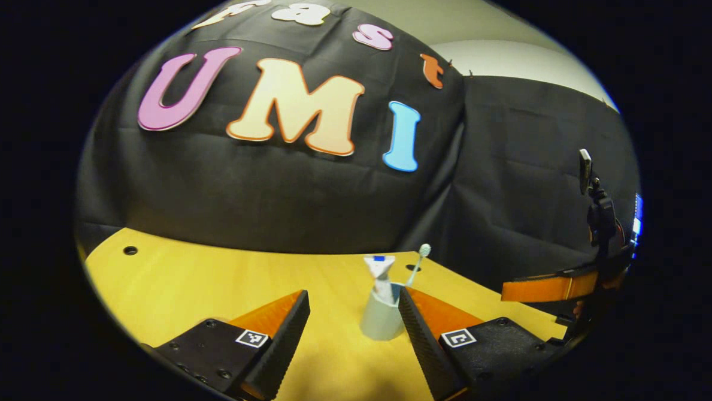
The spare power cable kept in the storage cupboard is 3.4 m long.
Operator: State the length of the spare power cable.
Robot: The spare power cable is 3.4 m long.
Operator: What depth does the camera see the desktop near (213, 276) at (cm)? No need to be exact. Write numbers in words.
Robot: twenty-seven centimetres
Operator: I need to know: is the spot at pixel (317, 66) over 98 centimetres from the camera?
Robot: no
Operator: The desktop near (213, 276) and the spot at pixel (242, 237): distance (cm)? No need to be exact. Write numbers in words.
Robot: sixteen centimetres
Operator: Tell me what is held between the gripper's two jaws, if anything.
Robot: nothing
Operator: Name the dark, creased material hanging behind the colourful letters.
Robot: black cloth
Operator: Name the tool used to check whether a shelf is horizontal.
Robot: a spirit level
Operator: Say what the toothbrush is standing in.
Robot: a pale blue-grey cup
